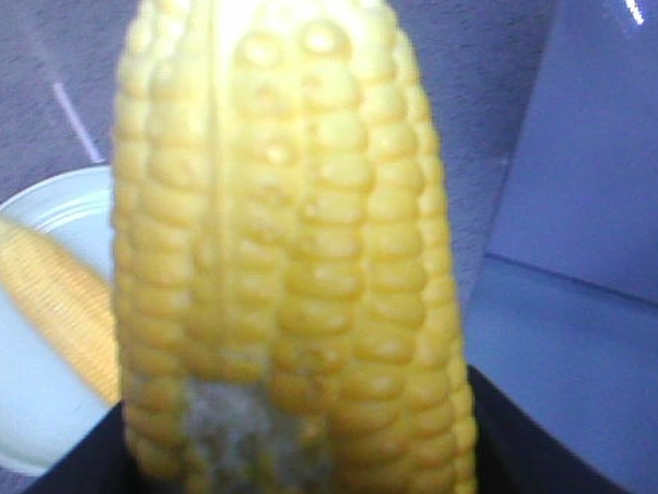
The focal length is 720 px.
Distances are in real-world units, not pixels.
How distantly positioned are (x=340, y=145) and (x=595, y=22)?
0.80 m

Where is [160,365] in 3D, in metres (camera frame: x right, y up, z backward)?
(-0.020, -0.014, -0.088)

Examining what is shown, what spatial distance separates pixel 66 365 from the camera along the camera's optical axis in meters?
0.43

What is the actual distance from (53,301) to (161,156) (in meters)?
0.36

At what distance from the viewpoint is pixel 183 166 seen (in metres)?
0.09

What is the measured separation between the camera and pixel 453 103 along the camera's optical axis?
1.791 feet

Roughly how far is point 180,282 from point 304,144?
0.87 inches

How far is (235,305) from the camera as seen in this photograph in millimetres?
84

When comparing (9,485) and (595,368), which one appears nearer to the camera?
(9,485)

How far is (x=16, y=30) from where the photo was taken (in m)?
0.57

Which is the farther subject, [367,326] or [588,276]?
[588,276]

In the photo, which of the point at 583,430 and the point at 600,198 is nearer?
the point at 600,198

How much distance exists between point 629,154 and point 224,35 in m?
0.97

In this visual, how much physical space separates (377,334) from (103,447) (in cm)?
3.8

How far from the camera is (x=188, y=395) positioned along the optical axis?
0.283 feet

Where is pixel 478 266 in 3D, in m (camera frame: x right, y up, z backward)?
(0.098, -0.012, -0.484)

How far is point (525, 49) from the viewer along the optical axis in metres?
0.57

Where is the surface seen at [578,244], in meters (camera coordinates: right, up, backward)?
(0.397, 0.005, -1.179)

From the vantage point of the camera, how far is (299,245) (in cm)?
8.3

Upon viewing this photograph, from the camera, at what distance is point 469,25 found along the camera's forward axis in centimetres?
58.2

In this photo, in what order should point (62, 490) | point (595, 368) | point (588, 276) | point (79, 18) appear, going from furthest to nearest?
point (595, 368) → point (588, 276) → point (79, 18) → point (62, 490)

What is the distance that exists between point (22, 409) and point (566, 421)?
1097mm

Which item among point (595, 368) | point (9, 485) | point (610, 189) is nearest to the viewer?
point (9, 485)
